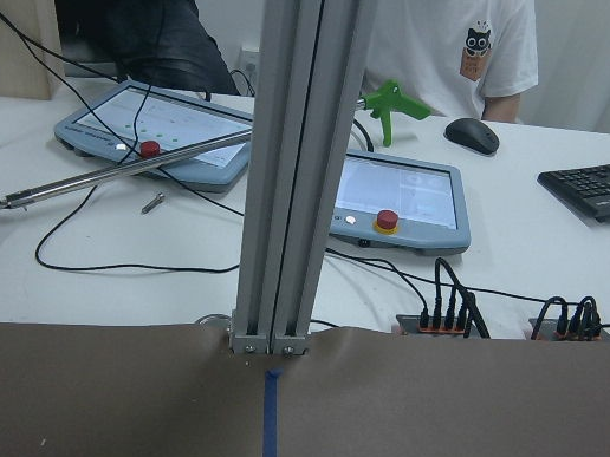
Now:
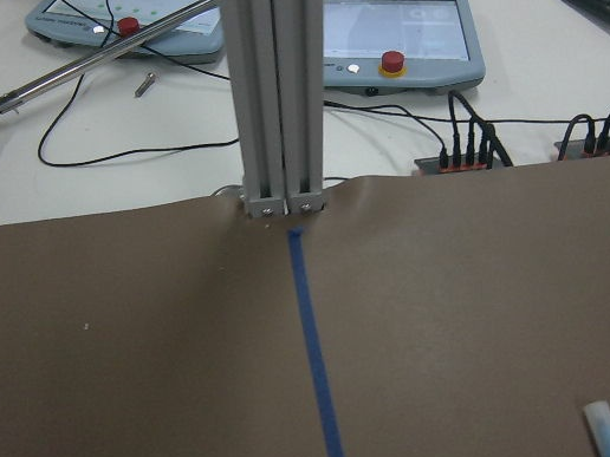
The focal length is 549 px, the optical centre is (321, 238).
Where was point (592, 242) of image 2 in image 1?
[559, 427]
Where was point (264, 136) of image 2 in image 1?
[260, 279]
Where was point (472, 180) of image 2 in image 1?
[450, 346]
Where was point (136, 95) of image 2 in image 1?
[143, 211]
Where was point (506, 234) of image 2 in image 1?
[477, 406]
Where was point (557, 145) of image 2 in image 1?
[531, 322]
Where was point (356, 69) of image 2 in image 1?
[353, 220]
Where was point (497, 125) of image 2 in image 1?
[477, 294]
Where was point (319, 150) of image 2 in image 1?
[310, 299]
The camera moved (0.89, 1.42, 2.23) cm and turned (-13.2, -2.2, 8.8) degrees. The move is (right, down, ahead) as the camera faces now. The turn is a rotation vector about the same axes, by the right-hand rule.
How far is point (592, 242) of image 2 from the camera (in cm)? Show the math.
In image 1: (559, 427)
Lens distortion: small
Corrected for the turn = (559, 427) rotated by (13.2, 2.2, -8.8) degrees = (590, 258)
Disparity in y = 258 − 242 = 16 px
Pixels from centre = 258 − 238 = 20 px
Depth = (focal length × move down − pixels from centre × move ahead) / disparity = (549 × 1.42 − 20 × 2.23) / 16 = (779.58 − 44.6) / 16 = 734.98 / 16 = 45.9 cm
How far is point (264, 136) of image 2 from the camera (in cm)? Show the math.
In image 1: (260, 279)
Lens distortion: small
Corrected for the turn = (260, 279) rotated by (13.2, 2.2, -8.8) degrees = (278, 160)
Disparity in y = 160 − 136 = 24 px
Pixels from centre = 160 − 238 = -78 px
Depth = (focal length × move down − pixels from centre × move ahead) / disparity = (549 × 1.42 − (-78) × 2.23) / 24 = (779.58 − (-173.94)) / 24 = 953.52 / 24 = 39.7 cm
